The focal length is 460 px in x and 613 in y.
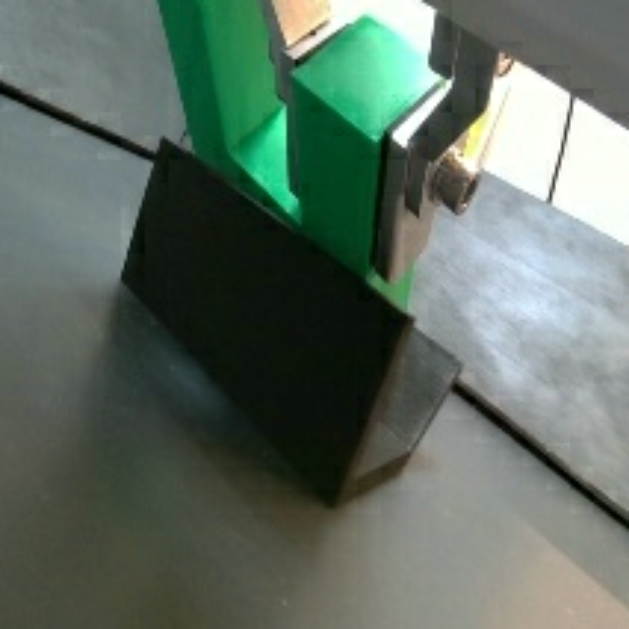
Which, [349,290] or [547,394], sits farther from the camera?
[547,394]

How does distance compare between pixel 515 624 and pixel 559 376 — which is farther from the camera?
pixel 559 376

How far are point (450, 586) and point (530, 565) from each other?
58mm

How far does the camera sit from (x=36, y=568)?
0.255 feet

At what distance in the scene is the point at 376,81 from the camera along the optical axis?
0.114m

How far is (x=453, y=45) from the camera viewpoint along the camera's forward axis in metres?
0.093

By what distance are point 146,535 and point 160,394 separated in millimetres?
50

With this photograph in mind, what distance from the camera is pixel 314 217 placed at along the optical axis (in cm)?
13.9

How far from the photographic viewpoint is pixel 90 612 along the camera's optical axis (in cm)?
7.6

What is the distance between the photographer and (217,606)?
90mm

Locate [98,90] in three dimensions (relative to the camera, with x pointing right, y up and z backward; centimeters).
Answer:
(-21.1, 16.5, -45.1)

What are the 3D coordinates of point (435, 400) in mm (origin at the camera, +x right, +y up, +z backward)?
(51, -27, -194)

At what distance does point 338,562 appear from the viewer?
119 millimetres

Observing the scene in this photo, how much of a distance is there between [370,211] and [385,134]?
16 millimetres

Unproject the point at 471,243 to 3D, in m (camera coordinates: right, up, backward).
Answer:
(0.144, 0.049, -0.421)

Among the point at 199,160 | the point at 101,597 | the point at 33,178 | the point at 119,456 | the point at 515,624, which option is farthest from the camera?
the point at 33,178

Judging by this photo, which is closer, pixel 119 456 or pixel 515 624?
pixel 119 456

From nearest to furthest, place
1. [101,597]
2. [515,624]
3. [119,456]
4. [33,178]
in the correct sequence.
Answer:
[101,597], [119,456], [515,624], [33,178]

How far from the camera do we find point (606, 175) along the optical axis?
0.476 m

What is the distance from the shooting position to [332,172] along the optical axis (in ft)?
0.398

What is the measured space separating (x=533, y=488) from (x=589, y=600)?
0.265 ft

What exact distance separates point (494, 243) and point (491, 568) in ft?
0.997
